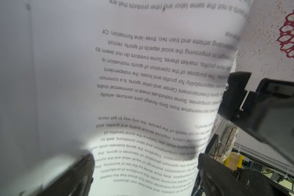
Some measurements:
Q: how far are the fingertips from the curled sheet at pixel (153, 85) in cm? No need to be exact.
6cm
